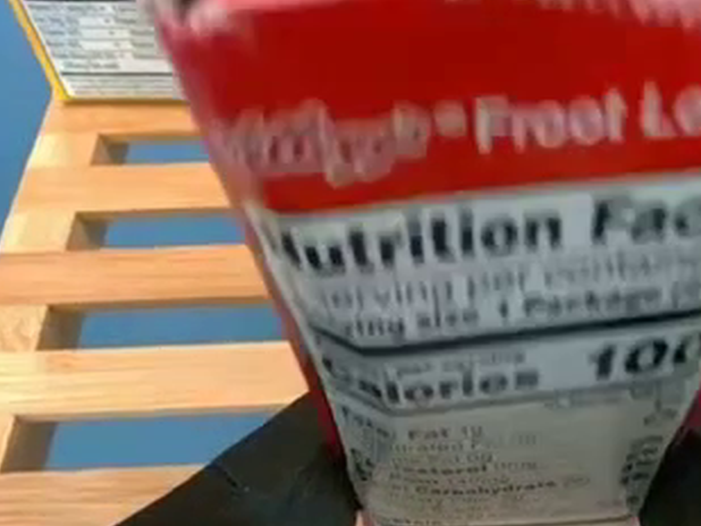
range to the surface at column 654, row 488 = 9 cm
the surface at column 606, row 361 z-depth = 6 cm
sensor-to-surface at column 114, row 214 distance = 19 cm
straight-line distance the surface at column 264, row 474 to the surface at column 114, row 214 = 13 cm
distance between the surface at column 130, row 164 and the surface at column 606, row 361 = 17 cm
